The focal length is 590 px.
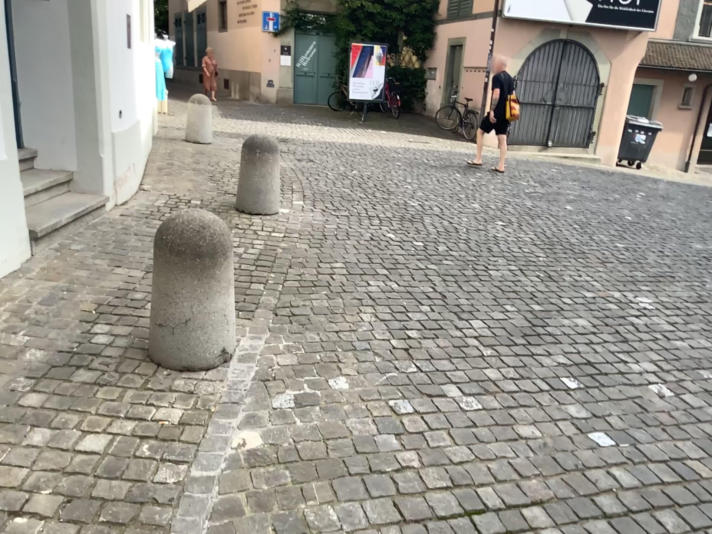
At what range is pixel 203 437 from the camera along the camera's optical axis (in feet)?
7.25

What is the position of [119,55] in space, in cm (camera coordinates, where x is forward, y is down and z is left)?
(479, -172, 187)

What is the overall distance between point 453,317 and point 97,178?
2.97m

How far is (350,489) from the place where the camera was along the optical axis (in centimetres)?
201

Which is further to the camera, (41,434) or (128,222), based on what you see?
(128,222)

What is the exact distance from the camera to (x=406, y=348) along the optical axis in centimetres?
311

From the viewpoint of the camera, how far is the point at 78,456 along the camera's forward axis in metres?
2.03

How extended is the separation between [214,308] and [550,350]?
1.87 meters

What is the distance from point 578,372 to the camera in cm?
307

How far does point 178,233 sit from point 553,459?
1782 millimetres

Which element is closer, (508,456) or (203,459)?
(203,459)

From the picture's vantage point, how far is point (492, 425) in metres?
2.50

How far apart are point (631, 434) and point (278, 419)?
5.02ft

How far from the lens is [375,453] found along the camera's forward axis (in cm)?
222

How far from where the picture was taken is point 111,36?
14.9 ft

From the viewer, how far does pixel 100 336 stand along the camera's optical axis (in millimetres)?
2846

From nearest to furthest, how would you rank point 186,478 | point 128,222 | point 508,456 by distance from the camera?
point 186,478 → point 508,456 → point 128,222

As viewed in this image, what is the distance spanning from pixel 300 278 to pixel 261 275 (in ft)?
0.84

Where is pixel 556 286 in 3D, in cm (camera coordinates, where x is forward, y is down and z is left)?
(436, 14, -152)

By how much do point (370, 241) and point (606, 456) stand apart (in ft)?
9.12

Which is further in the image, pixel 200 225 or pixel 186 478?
pixel 200 225

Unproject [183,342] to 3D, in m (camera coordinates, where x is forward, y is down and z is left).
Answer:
(2.62, 0.33, 0.74)

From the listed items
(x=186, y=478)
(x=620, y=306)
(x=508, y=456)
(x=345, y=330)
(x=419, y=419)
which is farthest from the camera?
(x=620, y=306)
